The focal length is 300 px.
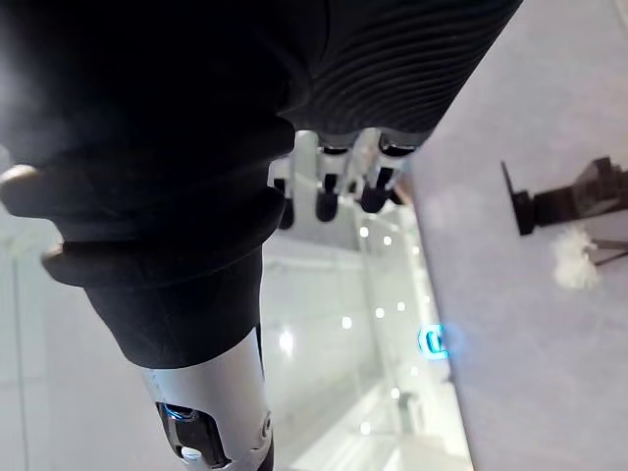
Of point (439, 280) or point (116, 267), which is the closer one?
point (116, 267)

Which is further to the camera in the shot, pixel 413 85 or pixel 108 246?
pixel 413 85

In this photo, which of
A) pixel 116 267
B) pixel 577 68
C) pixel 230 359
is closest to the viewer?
pixel 116 267

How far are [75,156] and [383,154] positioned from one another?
10.8cm

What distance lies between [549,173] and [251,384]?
47.1 cm

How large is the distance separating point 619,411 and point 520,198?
0.281 metres

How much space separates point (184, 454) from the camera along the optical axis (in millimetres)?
83

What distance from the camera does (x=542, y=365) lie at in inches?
15.27

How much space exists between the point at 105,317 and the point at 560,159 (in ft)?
1.653

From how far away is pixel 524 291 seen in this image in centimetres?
40.1

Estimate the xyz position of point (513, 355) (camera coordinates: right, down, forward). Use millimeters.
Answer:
(281, 152, 406)

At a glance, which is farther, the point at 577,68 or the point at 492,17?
the point at 577,68

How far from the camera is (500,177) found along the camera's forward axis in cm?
42.1

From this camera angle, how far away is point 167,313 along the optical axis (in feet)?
0.204

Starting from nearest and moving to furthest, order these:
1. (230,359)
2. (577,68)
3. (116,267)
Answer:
(116,267) < (230,359) < (577,68)

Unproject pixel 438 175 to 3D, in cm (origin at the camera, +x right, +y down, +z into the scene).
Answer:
(20.5, -11.1, 47.0)

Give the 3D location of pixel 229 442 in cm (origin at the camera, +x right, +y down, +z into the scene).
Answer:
(-2.2, 5.5, 8.3)

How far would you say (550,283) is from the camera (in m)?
0.384

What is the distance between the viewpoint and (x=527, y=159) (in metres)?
0.403

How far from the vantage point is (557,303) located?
1.247 feet

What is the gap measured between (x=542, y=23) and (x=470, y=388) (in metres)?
0.516

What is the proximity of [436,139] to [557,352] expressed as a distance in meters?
0.341

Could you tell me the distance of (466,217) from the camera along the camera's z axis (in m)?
0.445
